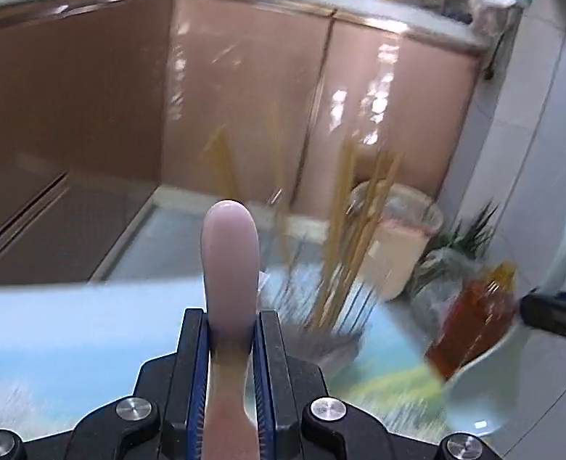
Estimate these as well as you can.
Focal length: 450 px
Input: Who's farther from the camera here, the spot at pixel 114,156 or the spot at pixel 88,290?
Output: The spot at pixel 114,156
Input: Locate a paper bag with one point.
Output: Can't see any paper bag
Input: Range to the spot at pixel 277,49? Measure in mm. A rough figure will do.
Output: 1183 mm
